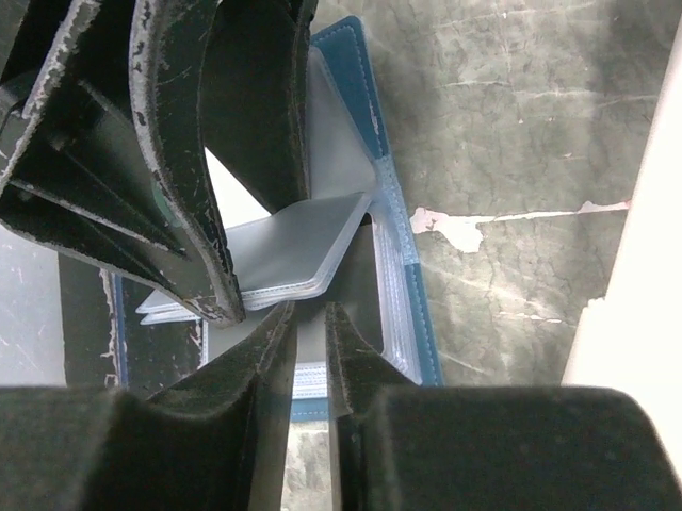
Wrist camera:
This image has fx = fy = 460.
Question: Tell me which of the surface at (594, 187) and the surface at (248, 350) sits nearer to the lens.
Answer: the surface at (248, 350)

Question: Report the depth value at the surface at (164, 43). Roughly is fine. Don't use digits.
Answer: eight centimetres

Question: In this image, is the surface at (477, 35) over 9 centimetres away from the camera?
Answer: yes

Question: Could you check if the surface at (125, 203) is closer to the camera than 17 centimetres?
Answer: yes

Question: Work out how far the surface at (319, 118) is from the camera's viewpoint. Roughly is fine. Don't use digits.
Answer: nineteen centimetres

